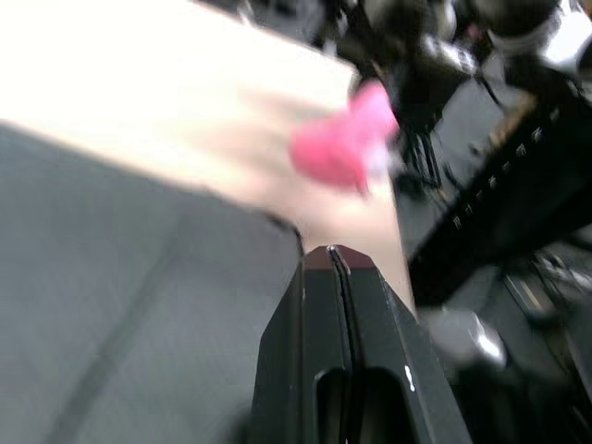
Q1. hey which is further back, pixel <229, 207> or pixel <226, 282>
Return JSON.
A1. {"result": "pixel <229, 207>"}

Q2. Which would the camera see as farther away: pixel <263, 353> or pixel <56, 228>? Return JSON.
A2. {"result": "pixel <56, 228>"}

Q3. What's the straight distance from pixel <144, 251> over to pixel <226, 282>? Use cm. Return JSON.
A3. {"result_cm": 4.9}

Q4. Looking at this photo, is pixel <569, 34> or pixel <203, 401> farther from where the picture was taken? Return JSON.
A4. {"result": "pixel <569, 34>"}

Q5. If I'm looking through this camera, how far away is pixel <144, 251>? Use cm. Return JSON.
A5. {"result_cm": 20.6}

